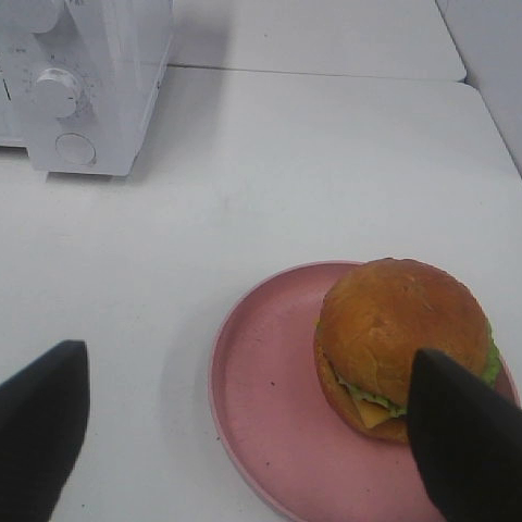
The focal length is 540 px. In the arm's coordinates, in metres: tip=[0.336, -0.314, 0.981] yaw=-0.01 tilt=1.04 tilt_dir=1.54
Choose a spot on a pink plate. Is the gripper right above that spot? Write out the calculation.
Pink plate: at (268, 412)
Spot straight below the gripper: below the image
Gap right in the image ~ 0.022 m
Gap up in the image ~ 0.089 m
Image right, in the arm's axes = (cos(yaw), sin(yaw)) = (cos(-0.01), sin(-0.01)) = (1.000, -0.010)
Image up, in the arm's axes = (-sin(yaw), cos(yaw)) = (0.010, 1.000)
Move = gap right * image right + gap up * image up = 0.022 * (1.000, -0.010) + 0.089 * (0.010, 1.000) = (0.023, 0.089) m
Target = tip + move = (0.336, -0.314) + (0.023, 0.089) = (0.359, -0.225) m
Distance to move = sqrt(0.023**2 + 0.089**2) = 0.092 m
Lined up (within 0.02 m)? 0.092 >= 0.02, so no
